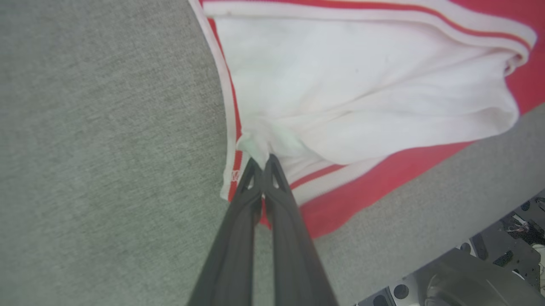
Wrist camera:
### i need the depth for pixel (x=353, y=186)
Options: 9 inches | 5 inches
5 inches

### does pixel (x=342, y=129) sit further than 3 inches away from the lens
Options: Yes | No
Yes

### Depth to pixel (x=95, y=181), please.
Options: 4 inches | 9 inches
4 inches

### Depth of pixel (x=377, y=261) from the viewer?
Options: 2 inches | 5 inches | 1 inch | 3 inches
5 inches

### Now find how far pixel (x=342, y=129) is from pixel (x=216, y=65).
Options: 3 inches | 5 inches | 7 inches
3 inches

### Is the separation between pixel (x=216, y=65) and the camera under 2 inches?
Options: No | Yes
No

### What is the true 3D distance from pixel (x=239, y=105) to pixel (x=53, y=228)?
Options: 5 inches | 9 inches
5 inches

